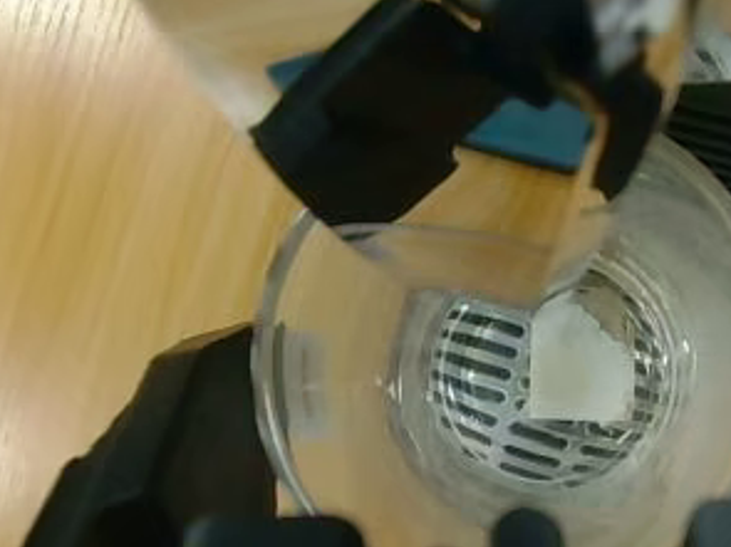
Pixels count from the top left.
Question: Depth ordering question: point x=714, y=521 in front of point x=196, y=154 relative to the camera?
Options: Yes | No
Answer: Yes

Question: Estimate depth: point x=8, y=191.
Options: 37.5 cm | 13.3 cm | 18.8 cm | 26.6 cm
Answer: 26.6 cm

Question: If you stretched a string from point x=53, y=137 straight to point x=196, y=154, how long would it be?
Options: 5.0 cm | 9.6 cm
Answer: 5.0 cm

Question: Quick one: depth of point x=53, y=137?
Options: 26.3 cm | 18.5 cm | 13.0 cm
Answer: 26.3 cm

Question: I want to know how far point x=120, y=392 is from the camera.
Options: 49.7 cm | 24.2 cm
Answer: 24.2 cm

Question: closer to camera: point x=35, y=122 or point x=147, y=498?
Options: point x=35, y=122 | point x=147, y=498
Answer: point x=147, y=498

